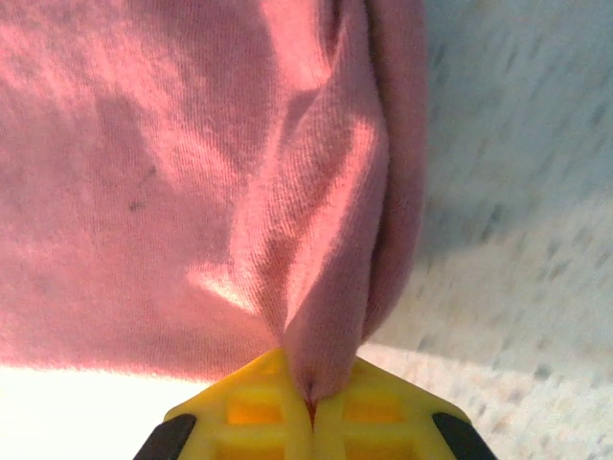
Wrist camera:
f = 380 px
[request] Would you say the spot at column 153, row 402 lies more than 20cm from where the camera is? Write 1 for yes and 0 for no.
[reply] 0
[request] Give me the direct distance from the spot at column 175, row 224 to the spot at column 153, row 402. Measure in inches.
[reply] 2.9in
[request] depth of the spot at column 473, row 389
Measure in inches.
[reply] 3.9in
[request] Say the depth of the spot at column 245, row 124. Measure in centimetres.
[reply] 8.9cm
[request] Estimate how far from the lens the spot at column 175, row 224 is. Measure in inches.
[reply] 4.0in
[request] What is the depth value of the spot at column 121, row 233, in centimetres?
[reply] 10.8cm
